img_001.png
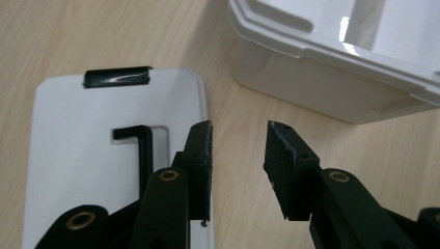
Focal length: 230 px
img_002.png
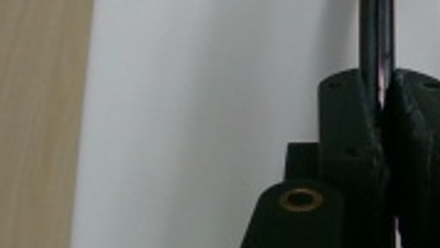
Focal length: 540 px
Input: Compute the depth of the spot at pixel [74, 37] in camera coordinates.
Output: 48.1cm.
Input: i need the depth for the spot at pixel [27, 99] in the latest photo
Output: 49.1cm.
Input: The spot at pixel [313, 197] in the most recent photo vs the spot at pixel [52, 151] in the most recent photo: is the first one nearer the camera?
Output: Yes.
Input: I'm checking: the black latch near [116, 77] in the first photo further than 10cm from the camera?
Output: Yes.
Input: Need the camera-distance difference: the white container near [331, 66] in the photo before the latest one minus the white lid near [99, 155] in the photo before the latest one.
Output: -7.3cm.
